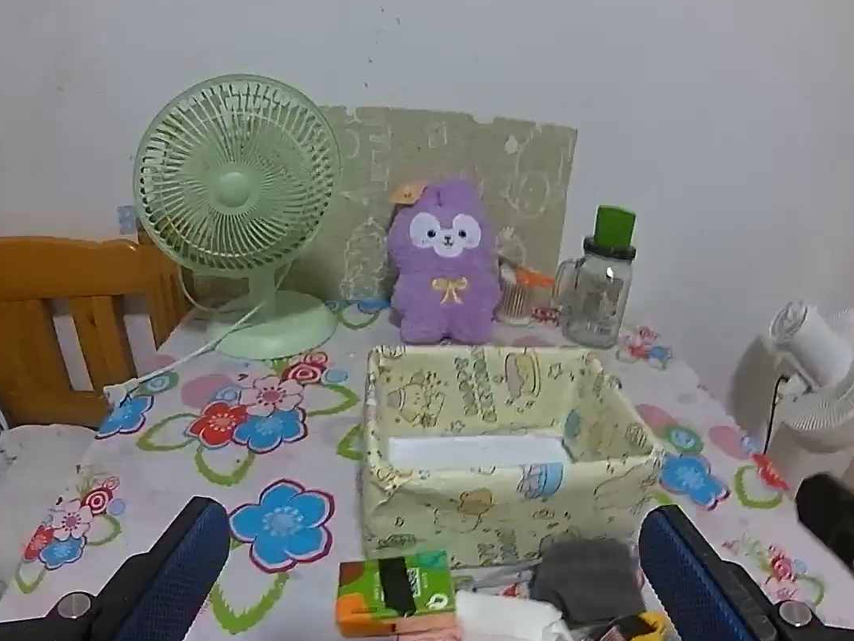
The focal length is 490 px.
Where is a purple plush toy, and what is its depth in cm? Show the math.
Location: (447, 290)
Edge pixels: (396, 264), (495, 260)
Size in pixels = sqrt((495 - 396)^2 + (264 - 260)^2) = 99 px
Real size: about 12.8 cm
Distance = focal length * real size / size in pixels = 490 * 12.8 / 99 = 63.4 cm
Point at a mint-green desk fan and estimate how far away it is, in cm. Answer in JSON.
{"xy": [237, 163], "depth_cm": 41.3}
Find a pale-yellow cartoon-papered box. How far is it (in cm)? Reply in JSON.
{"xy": [487, 514], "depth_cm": 29.0}
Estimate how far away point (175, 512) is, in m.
0.343
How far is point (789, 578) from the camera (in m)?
0.305
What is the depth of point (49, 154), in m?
0.551
